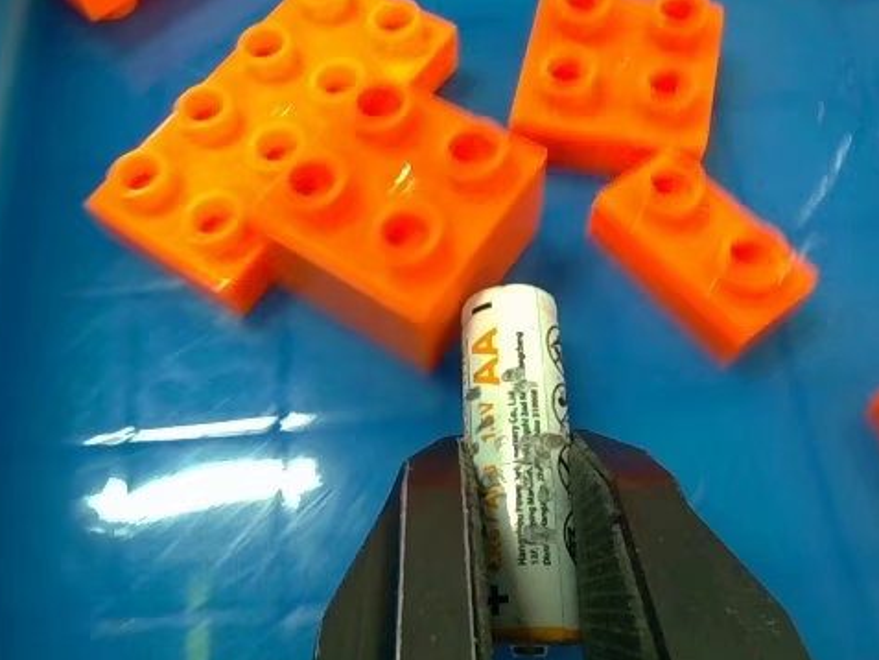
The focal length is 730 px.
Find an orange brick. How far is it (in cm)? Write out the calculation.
Position in the image: (618, 80)
Edges: (524, 62), (713, 89)
Size in pixels = √((713 − 524)² + (89 − 62)²) = 191 px
Real size ≈ 3.3 cm
Depth = focal length × real size ÷ size in pixels = 730 × 3.3 ÷ 191 = 12.6 cm
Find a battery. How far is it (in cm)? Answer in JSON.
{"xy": [515, 378], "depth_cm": 9.8}
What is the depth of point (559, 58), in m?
0.126
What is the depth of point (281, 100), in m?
0.125
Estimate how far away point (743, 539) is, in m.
0.104
